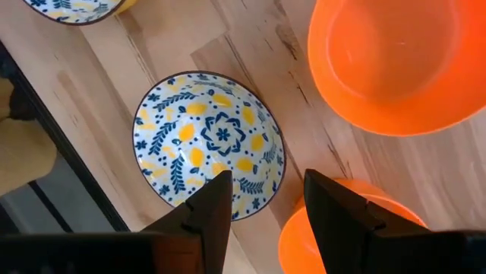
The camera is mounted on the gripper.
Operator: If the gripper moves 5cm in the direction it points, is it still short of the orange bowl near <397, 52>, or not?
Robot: yes
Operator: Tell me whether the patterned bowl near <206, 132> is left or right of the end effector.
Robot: left
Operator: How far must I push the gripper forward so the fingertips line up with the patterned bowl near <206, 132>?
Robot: 121mm
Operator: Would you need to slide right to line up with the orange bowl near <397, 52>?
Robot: yes
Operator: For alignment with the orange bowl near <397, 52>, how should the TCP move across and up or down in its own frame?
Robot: right 100mm, up 51mm
